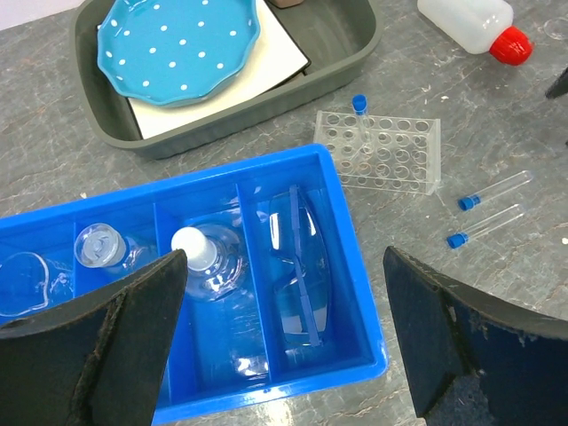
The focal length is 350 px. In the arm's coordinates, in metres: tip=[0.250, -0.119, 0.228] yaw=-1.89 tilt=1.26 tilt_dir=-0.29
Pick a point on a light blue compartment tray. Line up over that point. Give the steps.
Light blue compartment tray: at (232, 359)
Going straight down, the gripper lands at: (305, 307)
Error right in the picture ~ -0.075 m
Error up in the picture ~ -0.043 m
Picture right, in the arm's axes = (cos(yaw), sin(yaw)) = (cos(-1.89), sin(-1.89)) = (-0.314, -0.949)
Picture up, in the arm's axes = (-sin(yaw), cos(yaw)) = (0.949, -0.314)
Move = error right * picture right + error up * picture up = -0.075 * (-0.314, -0.949) + (-0.043) * (0.949, -0.314) = (-0.017, 0.085) m
Goal = tip + move = (0.250, -0.119) + (-0.017, 0.085) = (0.233, -0.034) m
Distance to move = sqrt((-0.017)**2 + 0.085**2) = 0.087 m
Lined up before moving (within 0.02 m)? 0.087 >= 0.02, so no
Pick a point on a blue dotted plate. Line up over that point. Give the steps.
Blue dotted plate: at (170, 52)
Going straight down, the gripper lands at: (305, 307)
Error right in the picture ~ -0.153 m
Error up in the picture ~ 0.297 m
Picture right, in the arm's axes = (cos(yaw), sin(yaw)) = (cos(-1.89), sin(-1.89)) = (-0.314, -0.949)
Picture up, in the arm's axes = (-sin(yaw), cos(yaw)) = (0.949, -0.314)
Move = error right * picture right + error up * picture up = -0.153 * (-0.314, -0.949) + 0.297 * (0.949, -0.314) = (0.330, 0.052) m
Goal = tip + move = (0.250, -0.119) + (0.330, 0.052) = (0.580, -0.067) m
Distance to move = sqrt(0.330**2 + 0.052**2) = 0.334 m
Lined up before moving (within 0.02 m)? 0.334 >= 0.02, so no
